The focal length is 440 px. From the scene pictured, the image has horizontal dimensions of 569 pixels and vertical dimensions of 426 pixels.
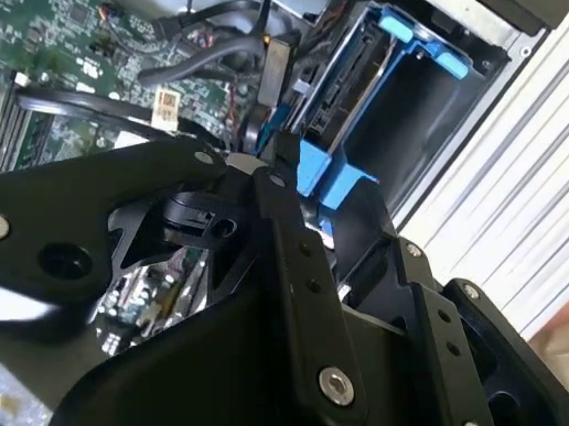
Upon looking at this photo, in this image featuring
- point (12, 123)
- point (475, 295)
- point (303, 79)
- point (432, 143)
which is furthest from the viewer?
point (12, 123)

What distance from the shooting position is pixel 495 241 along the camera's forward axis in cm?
41.6

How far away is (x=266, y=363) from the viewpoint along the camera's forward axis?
72 mm

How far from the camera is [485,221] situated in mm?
407

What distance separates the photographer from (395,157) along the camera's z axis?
0.270m

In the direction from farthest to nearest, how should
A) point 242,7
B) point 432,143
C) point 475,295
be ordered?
point 242,7
point 432,143
point 475,295

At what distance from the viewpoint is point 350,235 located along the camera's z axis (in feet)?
0.463

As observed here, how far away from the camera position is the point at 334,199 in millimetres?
236

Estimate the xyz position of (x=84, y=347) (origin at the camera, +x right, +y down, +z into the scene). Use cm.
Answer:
(-2.9, 2.0, 6.6)

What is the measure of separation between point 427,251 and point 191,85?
26.7 centimetres

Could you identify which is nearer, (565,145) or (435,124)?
(435,124)

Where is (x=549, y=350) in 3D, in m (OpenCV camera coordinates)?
(0.394, 0.205, 0.632)

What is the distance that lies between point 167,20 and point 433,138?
7.83 inches

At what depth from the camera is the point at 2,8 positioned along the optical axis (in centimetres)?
32.5

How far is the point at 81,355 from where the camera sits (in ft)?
0.213

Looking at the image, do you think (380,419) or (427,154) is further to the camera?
(427,154)

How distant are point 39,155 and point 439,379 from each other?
0.383 meters

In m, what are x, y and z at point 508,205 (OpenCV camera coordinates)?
(0.211, -0.007, 0.398)

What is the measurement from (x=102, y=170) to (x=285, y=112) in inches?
7.85

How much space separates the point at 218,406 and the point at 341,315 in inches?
1.05

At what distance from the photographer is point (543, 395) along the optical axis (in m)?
0.086

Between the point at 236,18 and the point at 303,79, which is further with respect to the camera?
the point at 236,18

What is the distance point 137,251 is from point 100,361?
0.036m
